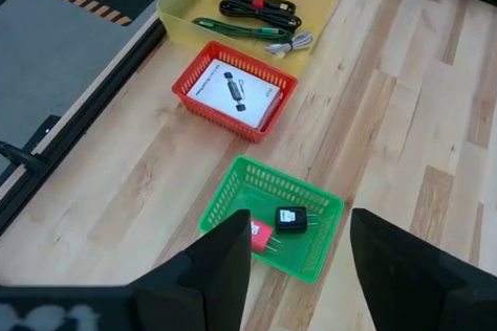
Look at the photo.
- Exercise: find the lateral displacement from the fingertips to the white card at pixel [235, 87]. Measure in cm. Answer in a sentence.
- The lateral offset of the white card at pixel [235, 87] from the gripper fingertips is 7.0 cm left.
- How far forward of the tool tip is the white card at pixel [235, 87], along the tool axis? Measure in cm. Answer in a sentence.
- In the pointing direction, the distance still to close between the jaws and the white card at pixel [235, 87] is 42.7 cm.
